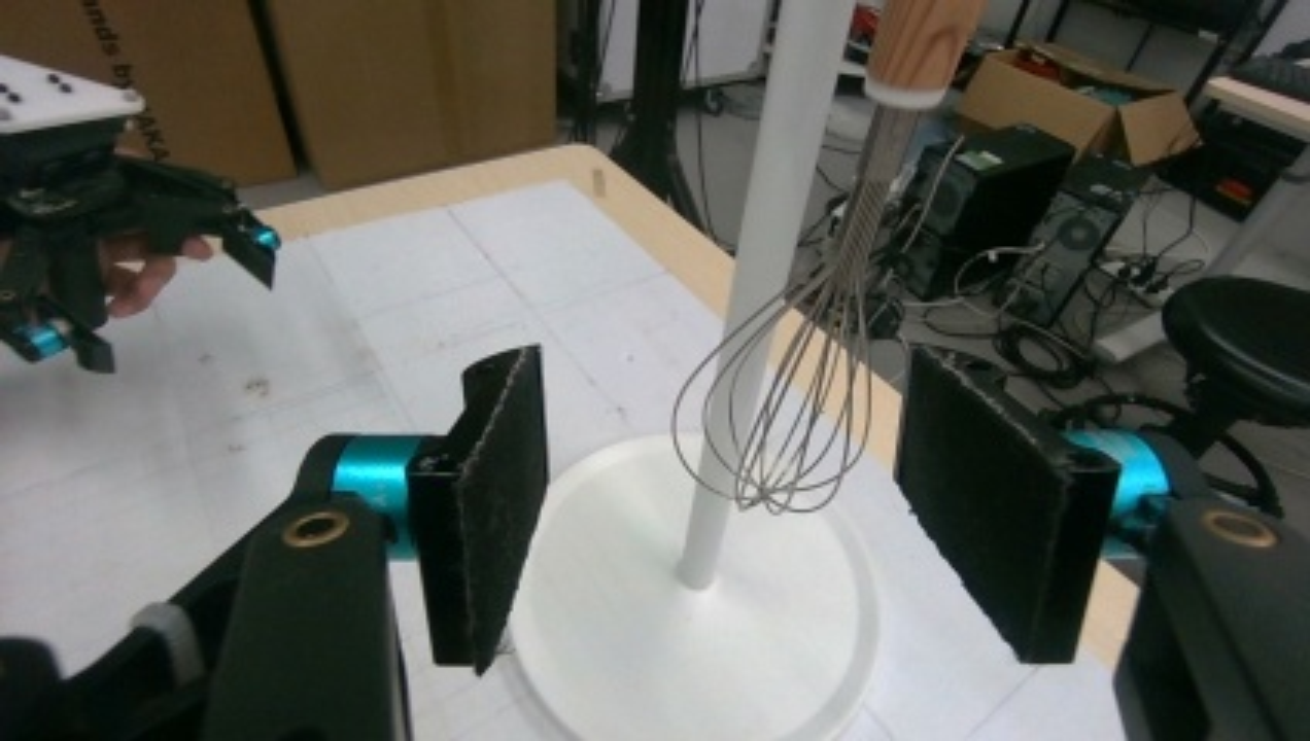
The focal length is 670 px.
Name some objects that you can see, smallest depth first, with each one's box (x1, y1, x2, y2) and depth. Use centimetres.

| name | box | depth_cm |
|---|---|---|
| white round-base stand | [510, 438, 877, 741] | 33.9 |
| black stool | [1162, 278, 1310, 513] | 92.0 |
| black computer tower | [995, 154, 1149, 327] | 149.6 |
| black computer tower | [890, 127, 1075, 299] | 151.8 |
| large cardboard box | [0, 0, 297, 185] | 154.9 |
| large cardboard box | [266, 0, 556, 188] | 171.4 |
| large cardboard box | [955, 43, 1199, 167] | 211.9 |

